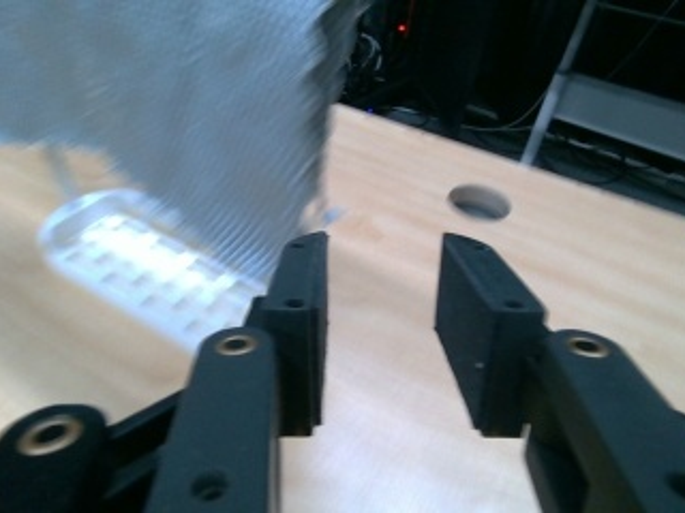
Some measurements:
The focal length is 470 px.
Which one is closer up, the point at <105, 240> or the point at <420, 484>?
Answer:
The point at <420, 484>
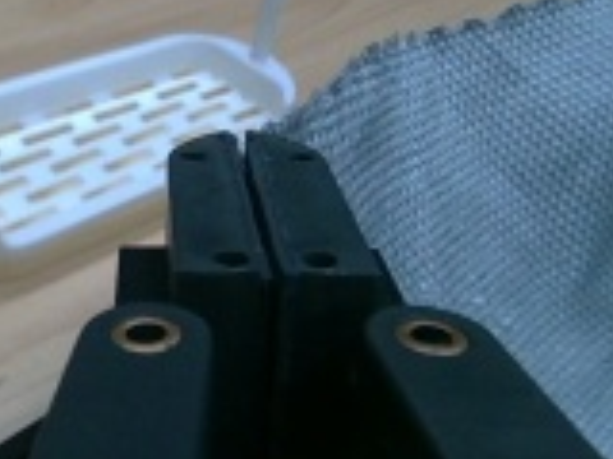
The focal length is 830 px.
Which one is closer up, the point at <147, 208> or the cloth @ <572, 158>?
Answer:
The cloth @ <572, 158>
